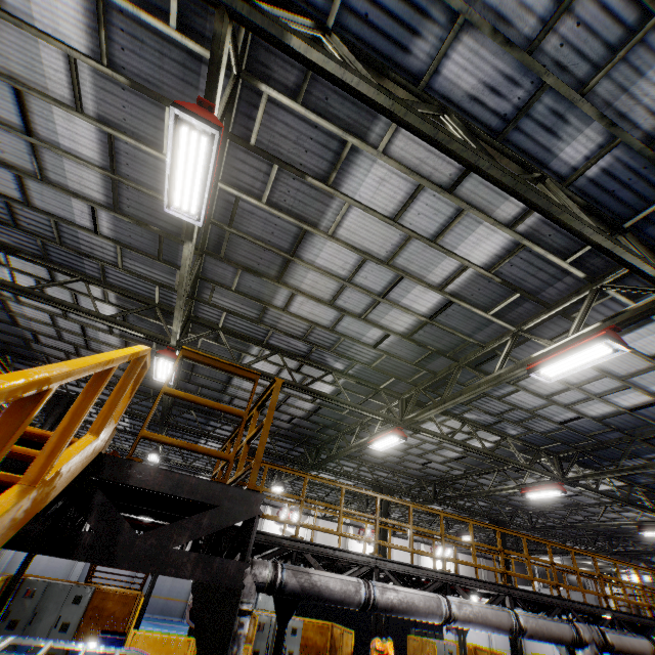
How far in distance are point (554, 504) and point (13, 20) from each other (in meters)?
27.2

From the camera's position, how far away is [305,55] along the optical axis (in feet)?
11.7

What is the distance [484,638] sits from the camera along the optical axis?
101ft

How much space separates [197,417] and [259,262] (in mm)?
11804

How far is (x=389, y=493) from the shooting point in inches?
698

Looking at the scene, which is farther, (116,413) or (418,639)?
(418,639)

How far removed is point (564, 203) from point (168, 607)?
31.4 metres

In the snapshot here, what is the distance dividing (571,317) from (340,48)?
7.18m

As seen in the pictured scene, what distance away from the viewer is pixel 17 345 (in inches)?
517

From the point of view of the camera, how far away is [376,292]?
25.8 ft

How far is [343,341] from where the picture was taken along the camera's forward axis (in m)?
9.66

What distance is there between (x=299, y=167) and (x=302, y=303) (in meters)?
3.59

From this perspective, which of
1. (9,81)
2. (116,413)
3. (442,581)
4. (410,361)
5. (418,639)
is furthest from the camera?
(418,639)

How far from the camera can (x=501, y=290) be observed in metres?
7.25

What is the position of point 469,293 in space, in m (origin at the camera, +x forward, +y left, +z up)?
(7.47, -3.23, 0.78)

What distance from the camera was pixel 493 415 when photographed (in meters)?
11.8

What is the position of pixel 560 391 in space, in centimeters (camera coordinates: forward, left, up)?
(998, -710, -195)

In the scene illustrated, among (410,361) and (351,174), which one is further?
(410,361)

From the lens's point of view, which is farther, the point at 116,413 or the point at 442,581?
the point at 442,581

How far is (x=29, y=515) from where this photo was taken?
200cm

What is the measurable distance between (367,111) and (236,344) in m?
7.76

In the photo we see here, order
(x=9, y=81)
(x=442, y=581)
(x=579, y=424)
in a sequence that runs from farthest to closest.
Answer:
(x=579, y=424), (x=442, y=581), (x=9, y=81)

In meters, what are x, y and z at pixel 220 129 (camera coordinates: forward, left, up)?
(4.02, 1.31, 2.43)
